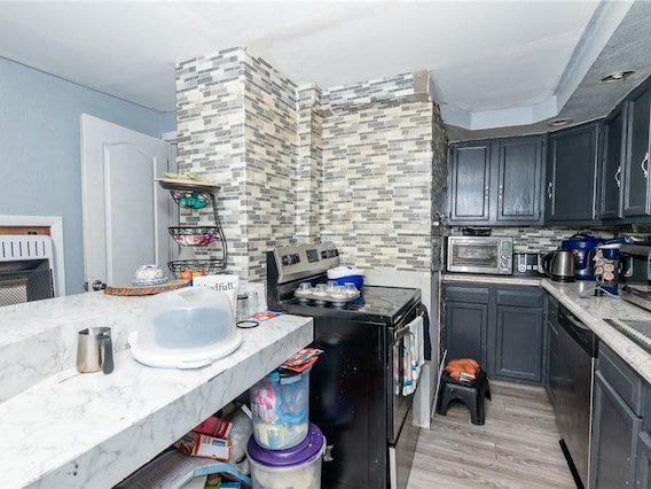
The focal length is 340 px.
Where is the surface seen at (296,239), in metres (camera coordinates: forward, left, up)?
(2.21, 0.19, 0.03)

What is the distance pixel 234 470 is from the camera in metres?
1.37

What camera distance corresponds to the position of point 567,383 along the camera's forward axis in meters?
1.87

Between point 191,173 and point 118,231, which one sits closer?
point 191,173

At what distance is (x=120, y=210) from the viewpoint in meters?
2.24

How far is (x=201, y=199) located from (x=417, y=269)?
1354mm

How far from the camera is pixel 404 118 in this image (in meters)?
2.16

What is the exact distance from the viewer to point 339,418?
1.58m

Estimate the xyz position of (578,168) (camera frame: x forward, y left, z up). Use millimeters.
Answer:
(2528, -1898, 572)

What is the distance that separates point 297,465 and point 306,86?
6.71ft

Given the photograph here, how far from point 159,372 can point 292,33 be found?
60.1 inches

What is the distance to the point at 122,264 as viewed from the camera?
2.24 m

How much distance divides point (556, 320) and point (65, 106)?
3400mm

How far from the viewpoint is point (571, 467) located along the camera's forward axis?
1.79 metres

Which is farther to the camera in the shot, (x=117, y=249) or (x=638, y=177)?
(x=117, y=249)

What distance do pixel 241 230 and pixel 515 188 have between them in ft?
7.86

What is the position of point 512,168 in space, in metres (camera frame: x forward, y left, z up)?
(2.89, -1.61, 0.65)

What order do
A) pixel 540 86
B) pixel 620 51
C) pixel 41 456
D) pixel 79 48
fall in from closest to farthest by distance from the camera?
pixel 41 456 < pixel 620 51 < pixel 79 48 < pixel 540 86

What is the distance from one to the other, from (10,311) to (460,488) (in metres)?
2.12

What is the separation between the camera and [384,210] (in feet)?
7.36

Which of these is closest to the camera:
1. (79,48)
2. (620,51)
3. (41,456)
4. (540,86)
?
(41,456)

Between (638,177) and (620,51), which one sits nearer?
(620,51)

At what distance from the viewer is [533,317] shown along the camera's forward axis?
267 cm
